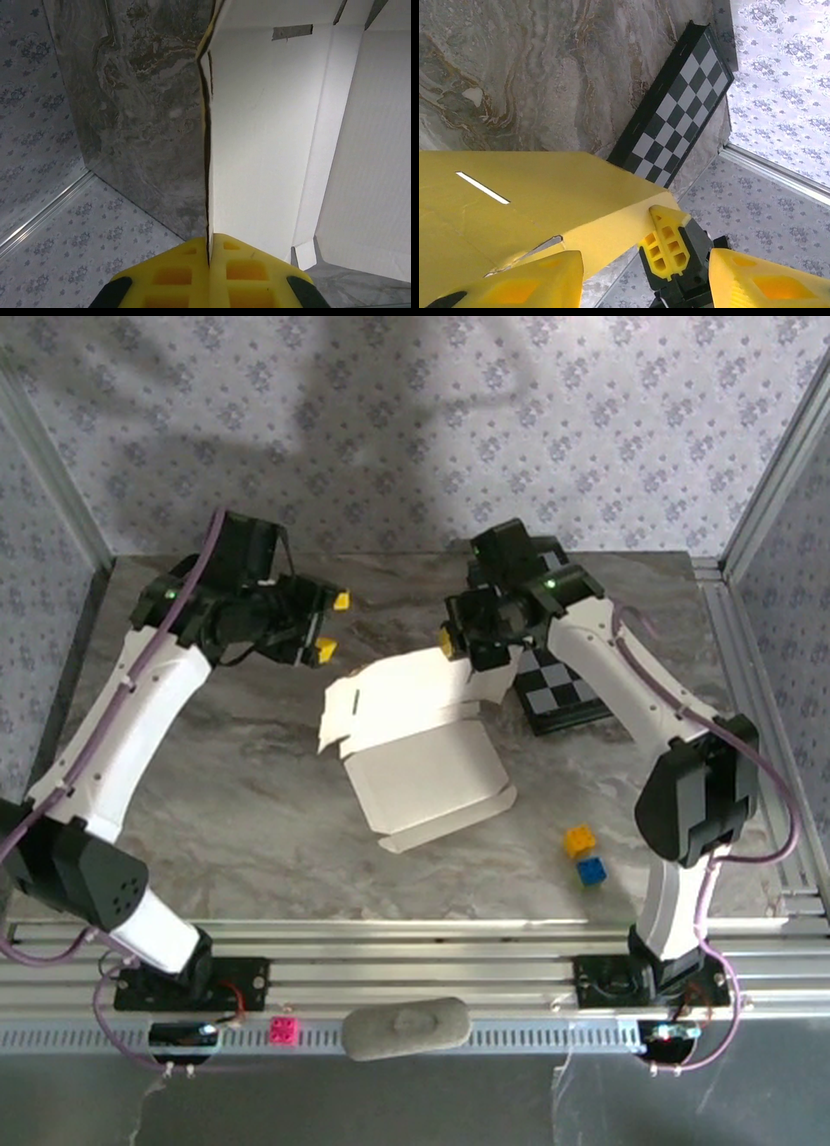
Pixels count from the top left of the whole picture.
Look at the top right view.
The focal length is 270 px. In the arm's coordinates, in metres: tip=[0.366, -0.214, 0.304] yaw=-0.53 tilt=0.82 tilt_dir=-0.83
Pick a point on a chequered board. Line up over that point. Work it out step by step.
Chequered board: at (679, 113)
Going straight down, the gripper lands at: (430, 70)
Gap right in the image: about 0.340 m
Gap up in the image: about -0.159 m
Image right, in the arm's axes = (cos(yaw), sin(yaw)) = (cos(-0.53), sin(-0.53)) = (0.863, -0.506)
Image up, in the arm's axes = (-sin(yaw), cos(yaw)) = (0.506, 0.863)
Move = gap right * image right + gap up * image up = 0.340 * (0.863, -0.506) + (-0.159) * (0.506, 0.863) = (0.213, -0.309) m
New position = tip + move = (0.366, -0.214) + (0.213, -0.309) = (0.579, -0.523) m
Length of the move = sqrt(0.213^2 + (-0.309)^2) = 0.375 m
Lined up before moving (within 0.02 m)? 0.375 >= 0.02, so no
